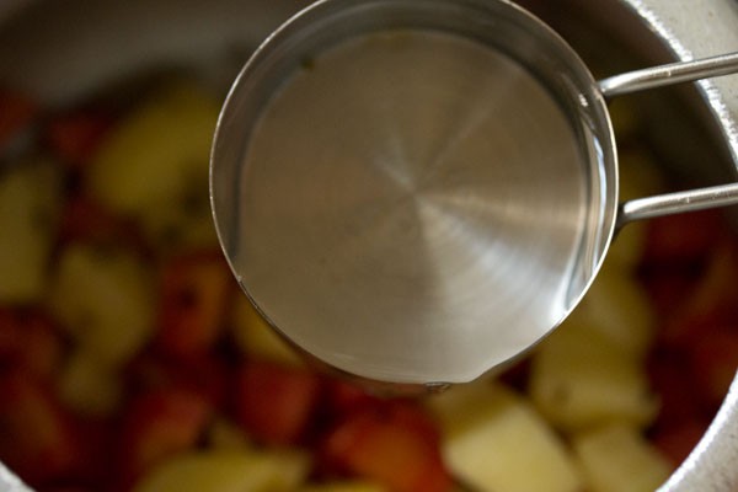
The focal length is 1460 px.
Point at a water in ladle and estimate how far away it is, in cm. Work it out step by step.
Position in the image: (411, 208)
Endpoints: (239, 238), (583, 176)
Size in pixels = sqrt((583 - 239)**2 + (238 - 176)**2) = 350 px
Actual size ~ 7.1 cm
Depth = focal length * actual size / size in pixels = 1460 * 7.1 / 350 = 29.6 cm
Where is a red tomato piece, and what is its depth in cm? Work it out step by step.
Position in the image: (193, 303)
Endpoints: (180, 356), (206, 252)
Size in pixels = sqrt((206 - 180)**2 + (356 - 252)**2) = 107 px
Actual size ~ 2.4 cm
Depth = focal length * actual size / size in pixels = 1460 * 2.4 / 107 = 32.7 cm
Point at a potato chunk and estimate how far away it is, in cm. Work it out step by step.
Position in the image: (161, 166)
Endpoints: (154, 242), (169, 86)
Size in pixels = sqrt((169 - 154)**2 + (242 - 86)**2) = 157 px
Actual size ~ 3.6 cm
Depth = focal length * actual size / size in pixels = 1460 * 3.6 / 157 = 33.5 cm
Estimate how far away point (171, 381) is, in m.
0.330
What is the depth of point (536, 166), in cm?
29.8
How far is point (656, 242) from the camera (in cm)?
33.1
